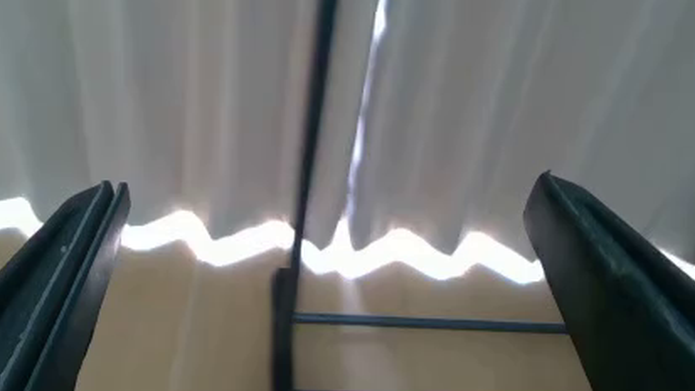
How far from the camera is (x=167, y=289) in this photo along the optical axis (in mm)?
978

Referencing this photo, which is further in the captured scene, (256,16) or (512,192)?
(512,192)

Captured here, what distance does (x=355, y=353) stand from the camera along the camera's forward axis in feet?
3.085

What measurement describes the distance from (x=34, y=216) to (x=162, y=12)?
0.509 metres

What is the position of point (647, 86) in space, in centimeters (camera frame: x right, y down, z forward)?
(50.8, -18.5, 101.0)

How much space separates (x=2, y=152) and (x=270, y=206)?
526mm

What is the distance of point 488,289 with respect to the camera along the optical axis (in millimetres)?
1129

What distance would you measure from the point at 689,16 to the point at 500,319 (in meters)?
0.587

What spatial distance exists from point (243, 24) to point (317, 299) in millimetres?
510

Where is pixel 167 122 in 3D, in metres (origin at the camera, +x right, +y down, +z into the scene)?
(-0.335, -0.136, 0.987)

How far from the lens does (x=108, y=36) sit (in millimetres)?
888

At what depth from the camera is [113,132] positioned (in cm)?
99.3

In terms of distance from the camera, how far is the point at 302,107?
3.200ft

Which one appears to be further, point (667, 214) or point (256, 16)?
point (667, 214)

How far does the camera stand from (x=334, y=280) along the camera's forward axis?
42.71 inches

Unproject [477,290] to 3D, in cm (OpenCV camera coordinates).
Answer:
(25.3, 19.1, 112.2)

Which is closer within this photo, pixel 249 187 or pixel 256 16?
pixel 256 16

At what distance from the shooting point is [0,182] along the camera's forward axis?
1.018 metres

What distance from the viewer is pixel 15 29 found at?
86.1 cm

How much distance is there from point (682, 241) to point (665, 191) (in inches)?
5.98

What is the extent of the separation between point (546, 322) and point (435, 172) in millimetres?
346
